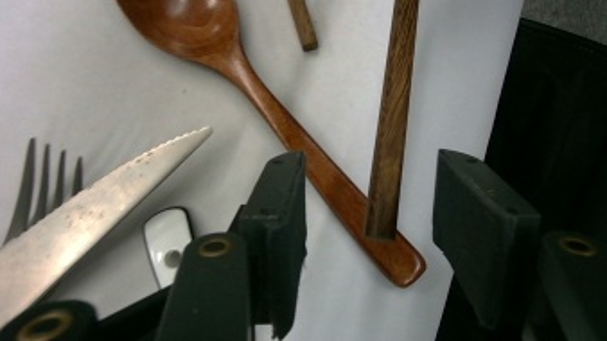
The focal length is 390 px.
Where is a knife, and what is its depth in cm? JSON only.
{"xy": [13, 279], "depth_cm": 12.5}
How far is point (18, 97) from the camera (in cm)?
15.2
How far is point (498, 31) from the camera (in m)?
0.19
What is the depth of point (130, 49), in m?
0.16
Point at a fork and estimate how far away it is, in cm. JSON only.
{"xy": [26, 194], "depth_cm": 14.2}
